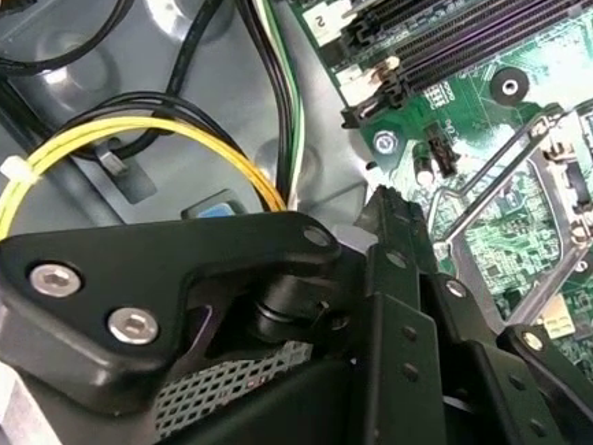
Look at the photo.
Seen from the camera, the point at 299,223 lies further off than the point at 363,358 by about 3.3 cm.
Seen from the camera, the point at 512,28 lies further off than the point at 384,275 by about 4.7 cm.
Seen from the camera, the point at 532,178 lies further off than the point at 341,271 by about 6.5 cm.
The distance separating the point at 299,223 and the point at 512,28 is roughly 9.5 cm.
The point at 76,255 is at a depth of 8.2 cm.
